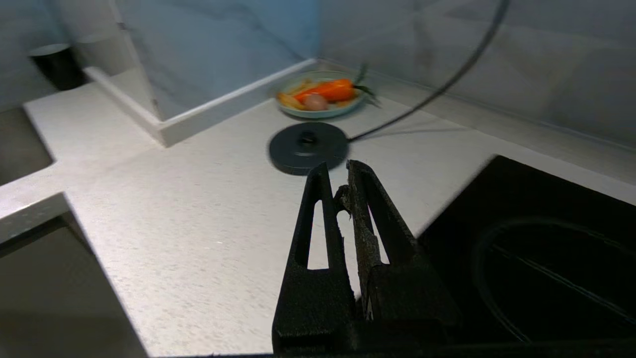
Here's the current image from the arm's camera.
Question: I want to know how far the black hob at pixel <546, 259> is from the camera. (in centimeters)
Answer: Around 36.1 centimeters.

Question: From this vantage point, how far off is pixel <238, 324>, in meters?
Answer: It's about 0.329 meters away.

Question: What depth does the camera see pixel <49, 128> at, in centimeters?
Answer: Somewhere near 67.8 centimeters.

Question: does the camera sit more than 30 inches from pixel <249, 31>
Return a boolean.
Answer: false

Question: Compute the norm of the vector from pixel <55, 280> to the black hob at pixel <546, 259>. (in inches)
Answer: I get 30.2 inches.

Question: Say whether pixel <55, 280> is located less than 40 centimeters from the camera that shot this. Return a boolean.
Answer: false

